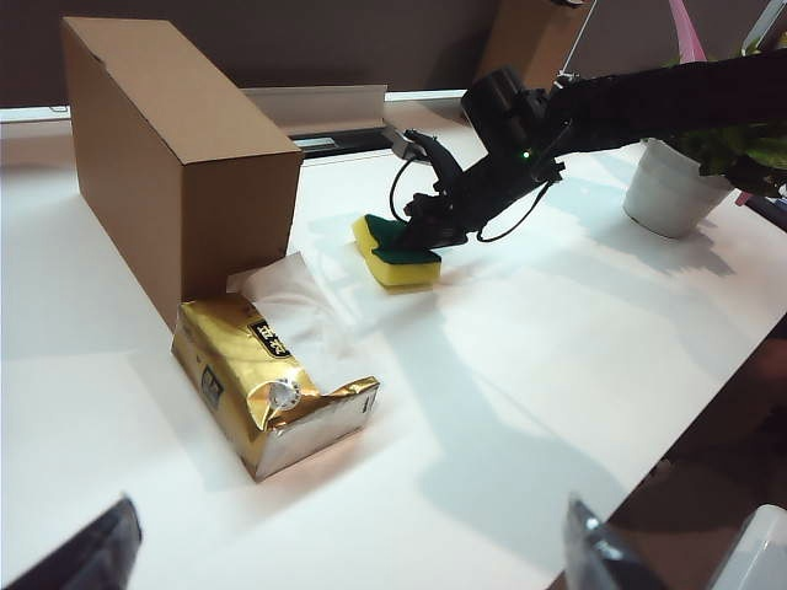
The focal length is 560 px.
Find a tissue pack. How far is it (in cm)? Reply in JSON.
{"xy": [261, 396], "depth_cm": 38.2}
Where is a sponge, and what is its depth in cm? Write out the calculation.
Location: (397, 267)
Opposite edges: (358, 220), (424, 283)
Apparent span = sqrt((424 - 358)**2 + (283 - 220)**2) = 91 px
Actual span ~ 10.2 cm
Depth = focal length * actual span / apparent span = 560 * 10.2 / 91 = 62.8 cm
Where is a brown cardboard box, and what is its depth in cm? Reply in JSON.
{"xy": [189, 172], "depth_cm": 36.1}
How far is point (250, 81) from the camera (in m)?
0.787
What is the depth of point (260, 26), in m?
0.740
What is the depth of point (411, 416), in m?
0.481
